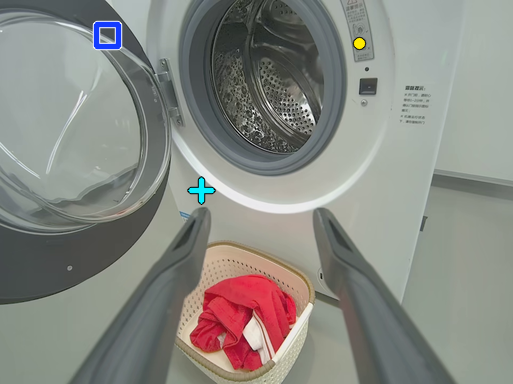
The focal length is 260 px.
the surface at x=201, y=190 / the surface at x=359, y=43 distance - 441 mm.
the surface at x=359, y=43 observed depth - 317 mm.
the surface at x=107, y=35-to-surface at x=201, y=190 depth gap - 271 mm.
